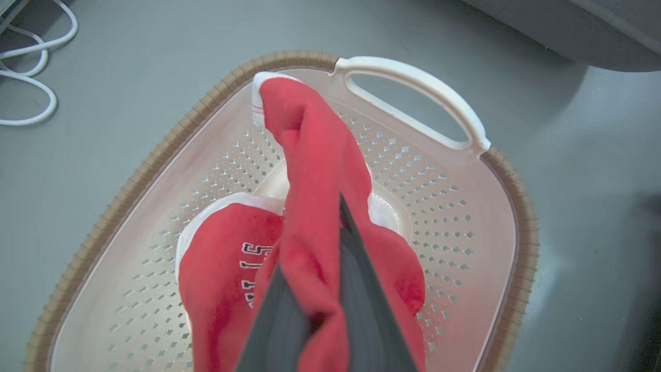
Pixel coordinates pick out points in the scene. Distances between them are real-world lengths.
Between pixel (570, 276) and pixel (169, 186), the distance is 432 mm.
The range from the camera to the white handle at (408, 73) is 149 mm.
The distance from the camera to pixel (366, 67) is 160 mm.
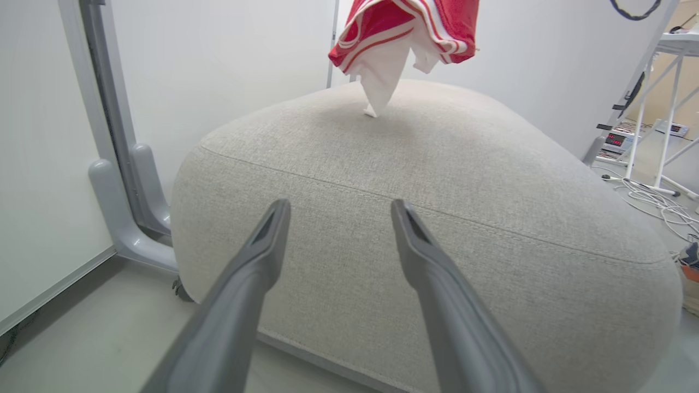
Between the grey post at (108, 137) and pixel (215, 155), the distance is 292 mm.
The range from the camera to pixel (140, 216) is 536 mm.
The distance from the camera to the grey post at (108, 137) is 434 mm.
